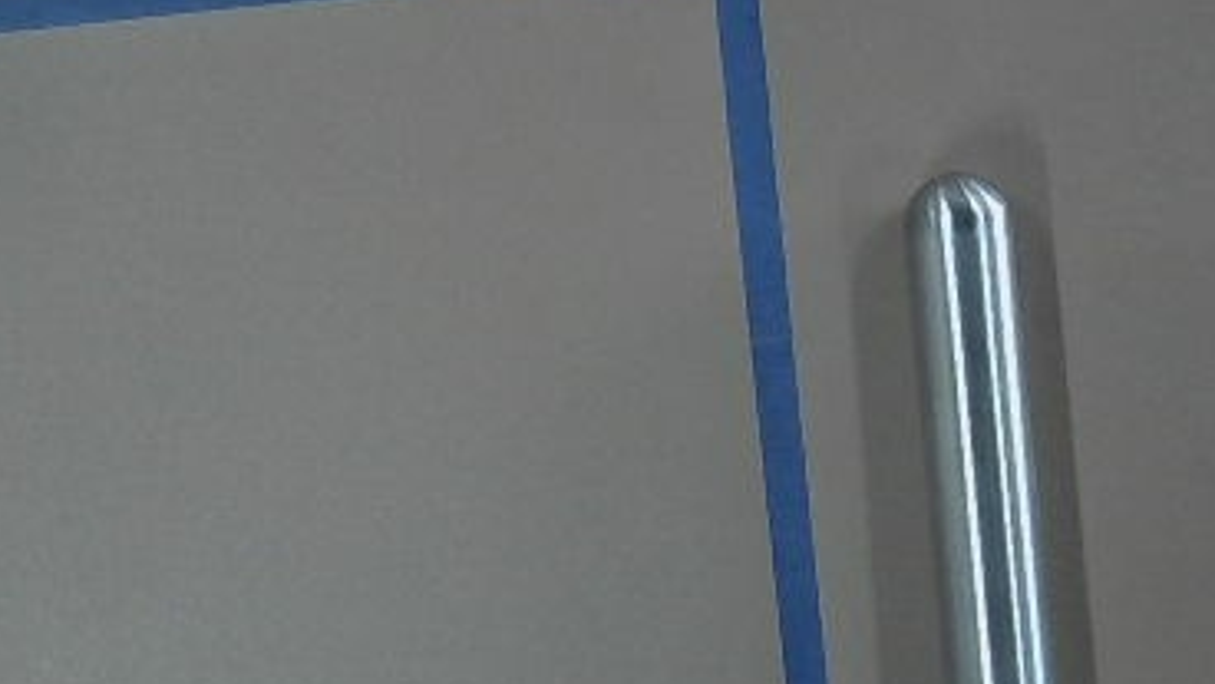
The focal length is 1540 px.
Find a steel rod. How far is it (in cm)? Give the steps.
Position in the image: (995, 563)
Edge pixels: (943, 603), (1049, 595)
Size in the image = √((1049 − 943)² + (603 − 595)²) = 106 px
Real size ≈ 2.4 cm
Depth = focal length × real size ÷ size in the image = 1540 × 2.4 ÷ 106 = 34.9 cm
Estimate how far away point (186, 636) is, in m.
0.358
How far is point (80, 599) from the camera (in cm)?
35.8
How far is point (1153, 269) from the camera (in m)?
0.355
